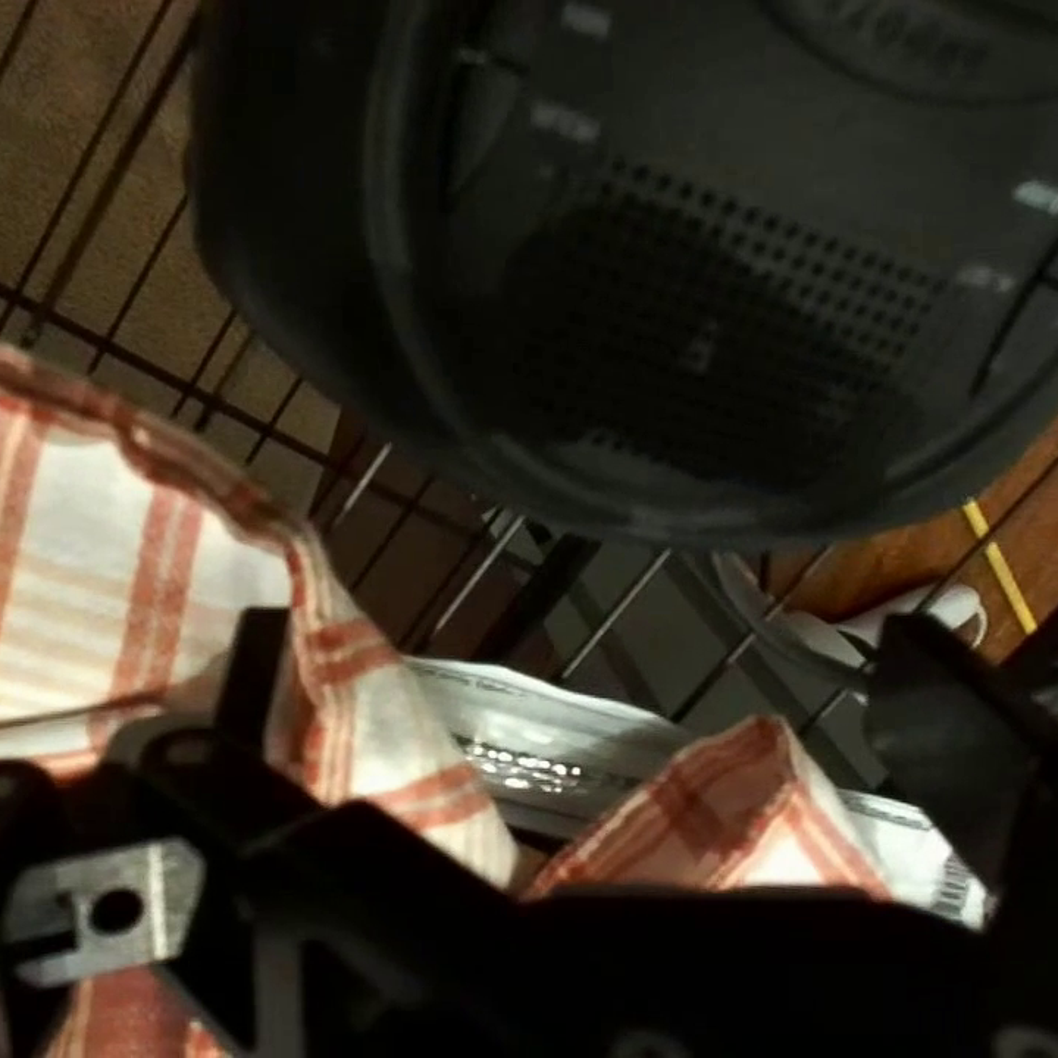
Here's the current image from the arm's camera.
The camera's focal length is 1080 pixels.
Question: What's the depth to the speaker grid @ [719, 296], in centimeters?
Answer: 12.8

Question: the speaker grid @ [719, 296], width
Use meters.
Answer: 0.034

